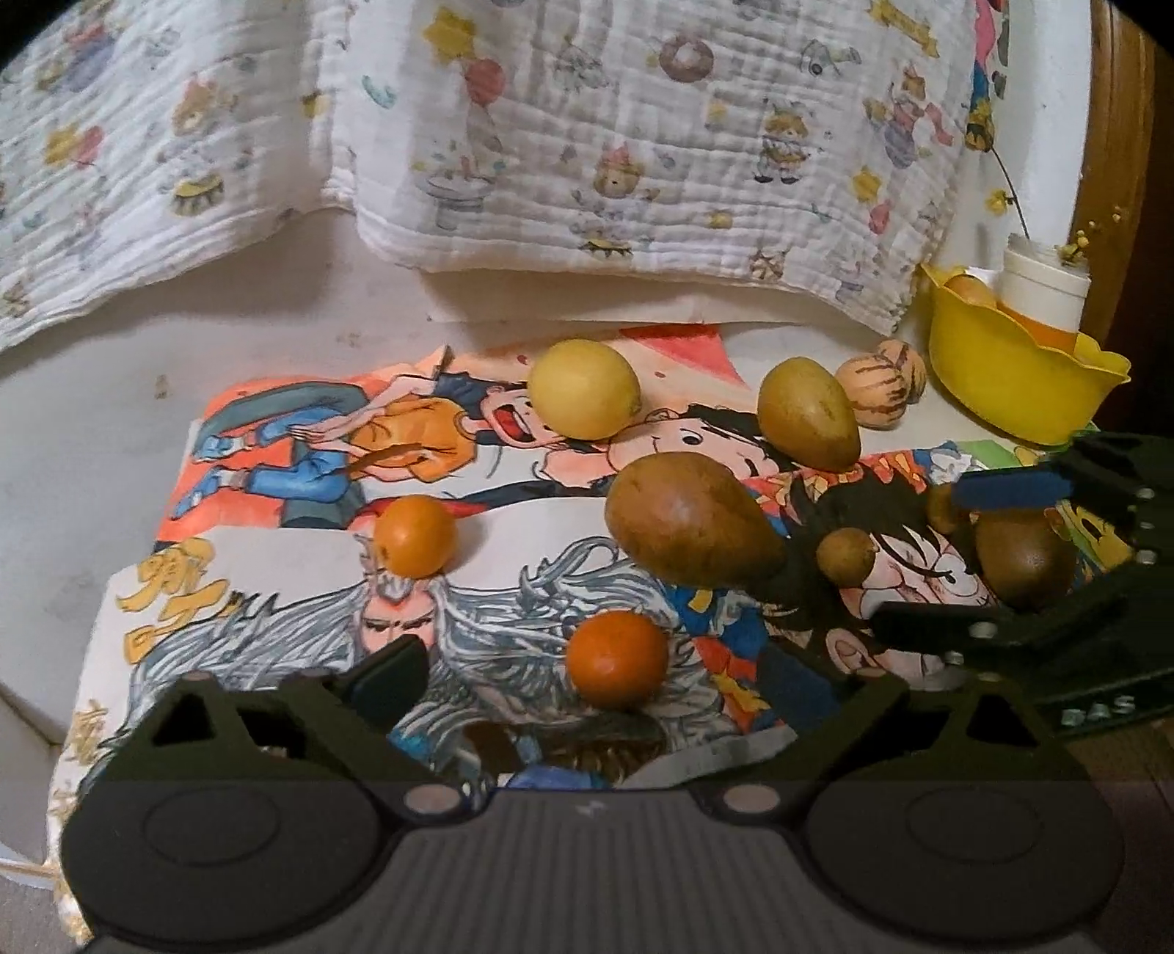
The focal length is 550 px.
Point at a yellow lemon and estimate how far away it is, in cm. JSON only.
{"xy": [585, 389], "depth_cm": 27.9}
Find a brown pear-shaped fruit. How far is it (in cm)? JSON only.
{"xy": [679, 511], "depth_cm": 20.1}
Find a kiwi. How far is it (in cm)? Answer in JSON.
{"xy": [845, 555], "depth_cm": 22.0}
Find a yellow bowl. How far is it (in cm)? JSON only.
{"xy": [1041, 395], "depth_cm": 30.7}
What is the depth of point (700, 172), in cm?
29.2
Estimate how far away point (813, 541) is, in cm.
25.1
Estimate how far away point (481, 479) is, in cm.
27.4
